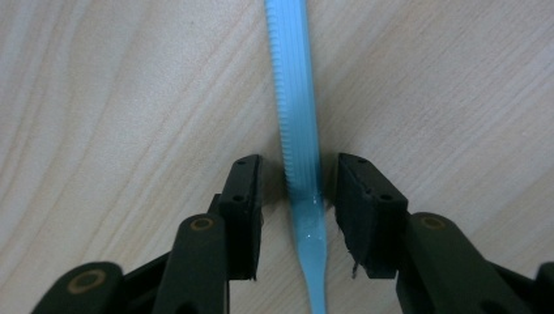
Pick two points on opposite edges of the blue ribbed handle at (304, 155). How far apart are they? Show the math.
Physical size ≈ 1.2 cm
Edges: (283, 158), (317, 154)
Size in pixels = √((317 - 283)² + (158 - 154)²) = 34 px
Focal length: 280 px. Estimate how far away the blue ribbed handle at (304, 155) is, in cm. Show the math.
Depth = focal length · physical size / size in pixels = 280 · 1.2 / 34 = 9.9 cm
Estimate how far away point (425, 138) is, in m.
0.105
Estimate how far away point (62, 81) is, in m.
0.103
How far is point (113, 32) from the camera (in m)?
0.097
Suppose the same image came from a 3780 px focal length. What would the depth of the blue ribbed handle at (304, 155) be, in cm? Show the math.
Depth = focal length · physical size / size in pixels = 3780 · 1.2 / 34 = 133.4 cm
